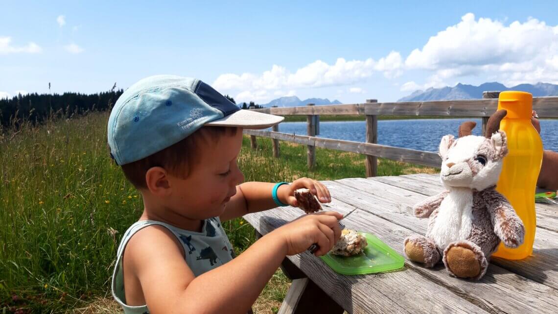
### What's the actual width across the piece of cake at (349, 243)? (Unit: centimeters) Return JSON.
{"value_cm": 5.3}

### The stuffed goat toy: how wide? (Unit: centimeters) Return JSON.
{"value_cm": 14.2}

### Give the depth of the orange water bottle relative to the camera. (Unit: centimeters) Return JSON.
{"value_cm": 71.6}

